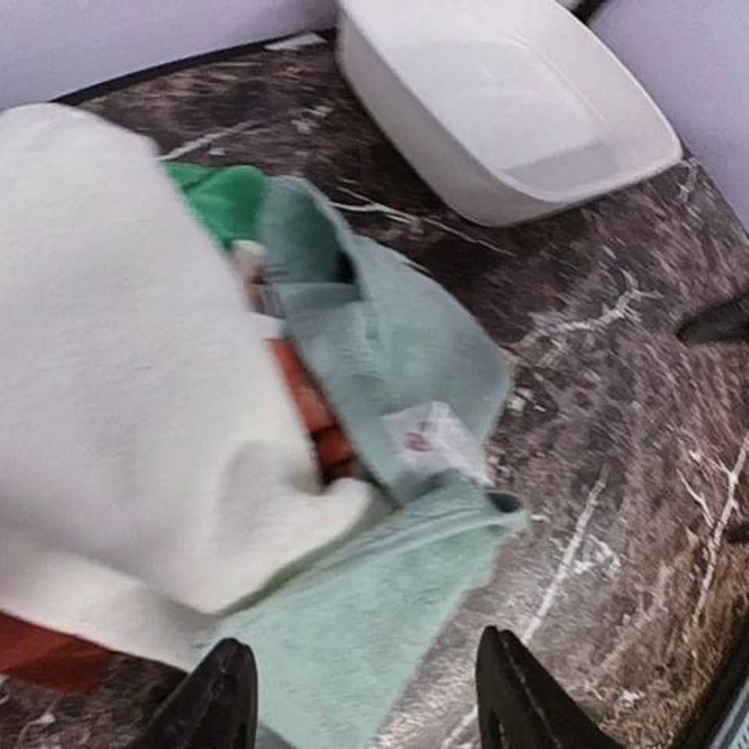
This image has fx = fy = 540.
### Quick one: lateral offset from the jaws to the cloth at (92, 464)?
left by 3.3 inches

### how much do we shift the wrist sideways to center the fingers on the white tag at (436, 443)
right by 1.1 inches

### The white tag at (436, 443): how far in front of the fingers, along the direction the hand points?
4.3 inches

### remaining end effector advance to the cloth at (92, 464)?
2.4 inches

